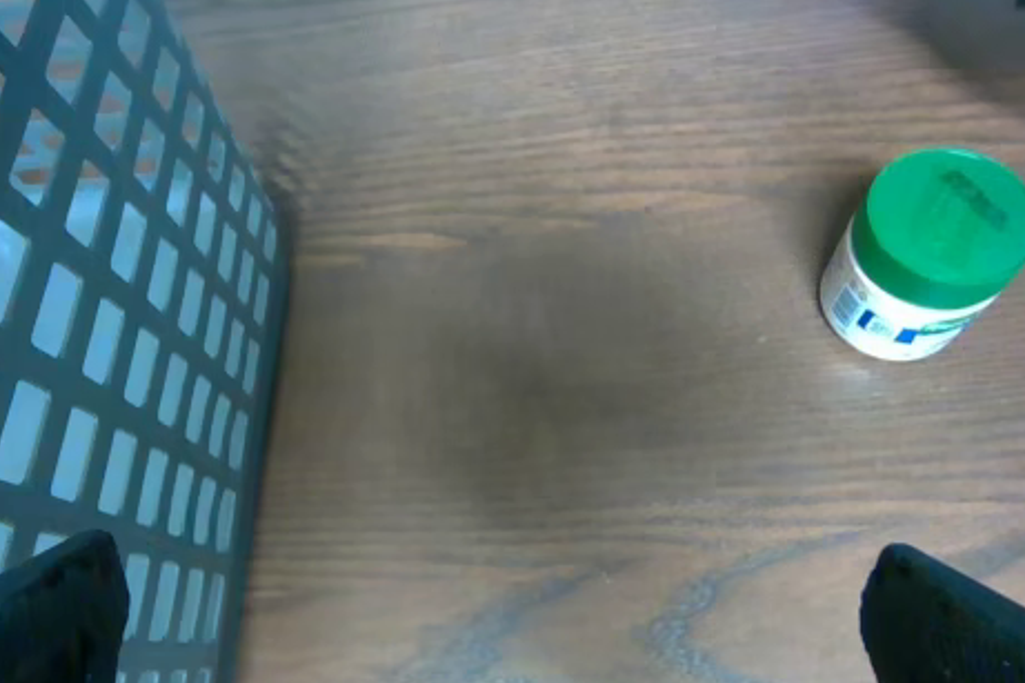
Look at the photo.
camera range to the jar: 28.8 cm.
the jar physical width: 6.5 cm.
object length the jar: 9.9 cm.
